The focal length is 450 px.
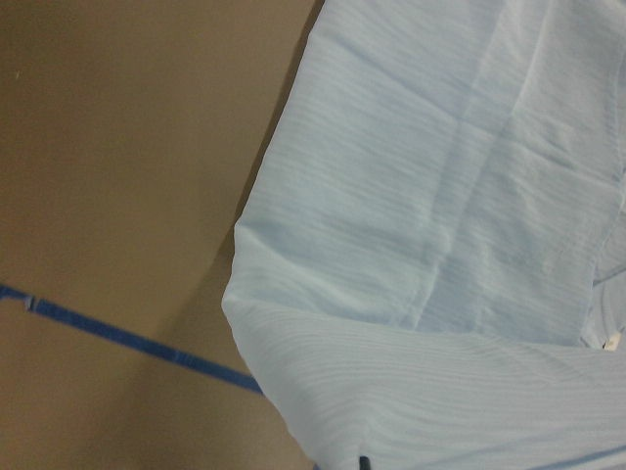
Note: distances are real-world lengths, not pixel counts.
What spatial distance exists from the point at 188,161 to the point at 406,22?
194mm

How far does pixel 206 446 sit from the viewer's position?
338 millimetres

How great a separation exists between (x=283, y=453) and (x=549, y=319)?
0.26 metres

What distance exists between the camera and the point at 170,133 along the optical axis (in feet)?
1.03

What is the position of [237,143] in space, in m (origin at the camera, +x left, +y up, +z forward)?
(0.054, 0.067, 0.325)

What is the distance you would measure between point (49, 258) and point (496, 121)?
0.35m

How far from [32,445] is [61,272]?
0.395 ft

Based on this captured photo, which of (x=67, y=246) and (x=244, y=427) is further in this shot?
(x=244, y=427)

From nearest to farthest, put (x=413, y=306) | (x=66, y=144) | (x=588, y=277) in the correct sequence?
(x=66, y=144) < (x=413, y=306) < (x=588, y=277)

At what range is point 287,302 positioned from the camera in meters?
0.32

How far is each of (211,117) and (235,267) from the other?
0.11 meters

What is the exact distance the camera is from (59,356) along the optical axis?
0.31 metres

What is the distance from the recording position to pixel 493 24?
0.36m

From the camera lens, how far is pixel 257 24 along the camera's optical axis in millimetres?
321

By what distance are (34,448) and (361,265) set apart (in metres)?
0.26

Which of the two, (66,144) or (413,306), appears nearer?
(66,144)

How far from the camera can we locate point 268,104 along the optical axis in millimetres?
328

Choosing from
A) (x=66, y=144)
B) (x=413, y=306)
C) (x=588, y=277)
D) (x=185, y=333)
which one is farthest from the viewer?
(x=588, y=277)

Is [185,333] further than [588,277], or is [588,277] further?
[588,277]

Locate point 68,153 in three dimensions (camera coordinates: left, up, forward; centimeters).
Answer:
(16.0, 5.5, 29.8)

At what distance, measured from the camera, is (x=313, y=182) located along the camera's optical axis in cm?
33.7

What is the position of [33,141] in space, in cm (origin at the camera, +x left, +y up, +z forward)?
(18.0, 6.2, 29.3)

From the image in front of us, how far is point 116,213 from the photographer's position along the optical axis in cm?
30.9
